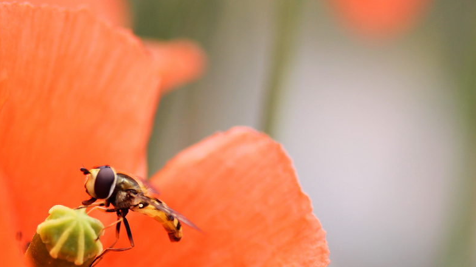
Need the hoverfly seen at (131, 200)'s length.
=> 0.011 m
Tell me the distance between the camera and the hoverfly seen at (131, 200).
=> 0.113 m
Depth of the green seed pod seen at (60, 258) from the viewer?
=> 0.111 m
